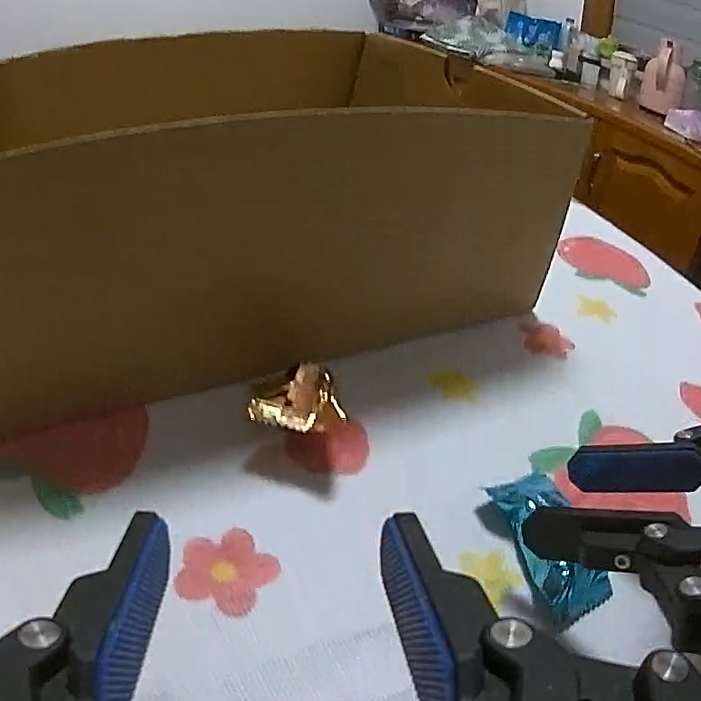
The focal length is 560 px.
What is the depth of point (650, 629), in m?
0.160
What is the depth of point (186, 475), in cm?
21.4
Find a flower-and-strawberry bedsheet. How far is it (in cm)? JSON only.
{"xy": [283, 688], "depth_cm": 15.3}
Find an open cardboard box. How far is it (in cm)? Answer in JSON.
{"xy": [228, 236], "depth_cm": 19.5}
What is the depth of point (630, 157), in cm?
111.7
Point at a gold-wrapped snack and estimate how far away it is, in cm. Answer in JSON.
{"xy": [295, 400], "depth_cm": 20.9}
